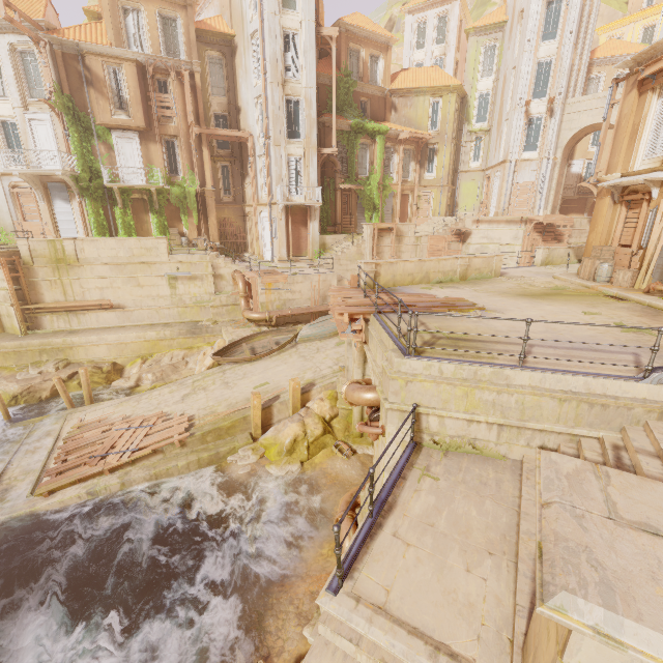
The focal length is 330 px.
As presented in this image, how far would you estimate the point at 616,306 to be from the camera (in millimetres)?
11266

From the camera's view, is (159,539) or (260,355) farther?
(260,355)

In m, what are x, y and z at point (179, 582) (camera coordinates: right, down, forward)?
(-4.50, 7.44, 9.82)

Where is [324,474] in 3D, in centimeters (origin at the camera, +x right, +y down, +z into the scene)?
(-26, 553, 1277)

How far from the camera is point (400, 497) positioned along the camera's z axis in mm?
5879

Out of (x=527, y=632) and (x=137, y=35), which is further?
(x=137, y=35)

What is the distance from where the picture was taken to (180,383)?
60.2 feet

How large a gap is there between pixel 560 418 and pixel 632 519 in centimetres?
451

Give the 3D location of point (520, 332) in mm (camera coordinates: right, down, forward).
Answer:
(4932, 14, 8648)

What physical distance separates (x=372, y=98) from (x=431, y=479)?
35087 mm

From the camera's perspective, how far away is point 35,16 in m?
20.0

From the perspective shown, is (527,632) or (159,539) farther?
(159,539)

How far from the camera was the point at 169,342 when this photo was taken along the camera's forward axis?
21.4 metres

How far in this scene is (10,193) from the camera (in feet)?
75.4

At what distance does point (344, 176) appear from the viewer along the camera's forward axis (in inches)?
1168

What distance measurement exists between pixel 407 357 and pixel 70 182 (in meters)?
26.7

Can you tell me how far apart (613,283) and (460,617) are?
598 inches

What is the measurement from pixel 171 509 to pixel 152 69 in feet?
91.6

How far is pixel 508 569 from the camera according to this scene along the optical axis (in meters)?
4.67

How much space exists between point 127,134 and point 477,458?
1149 inches

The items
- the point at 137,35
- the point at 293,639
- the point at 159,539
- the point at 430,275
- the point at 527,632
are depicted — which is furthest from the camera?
the point at 137,35

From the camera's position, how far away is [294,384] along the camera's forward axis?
1460 cm

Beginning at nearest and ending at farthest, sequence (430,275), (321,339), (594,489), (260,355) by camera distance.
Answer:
(594,489)
(430,275)
(260,355)
(321,339)
